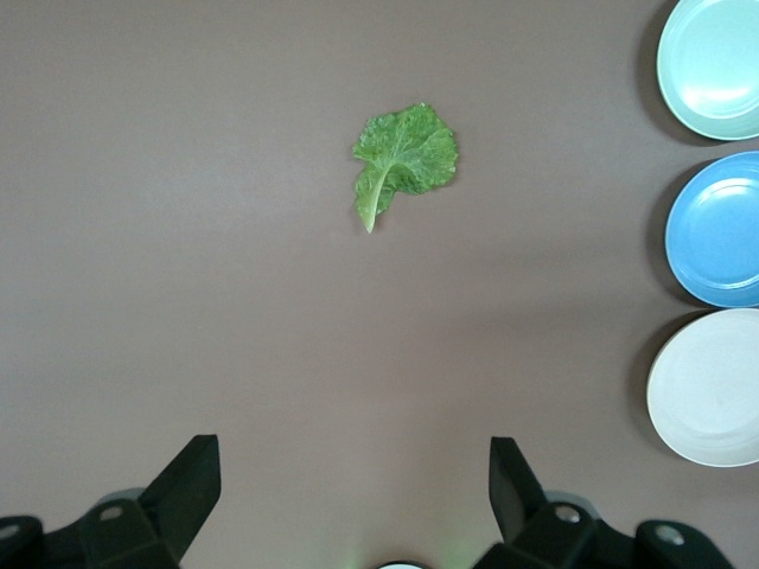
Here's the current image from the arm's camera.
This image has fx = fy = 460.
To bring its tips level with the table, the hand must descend 46.7 cm.
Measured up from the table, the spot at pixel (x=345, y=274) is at 0.0 cm.
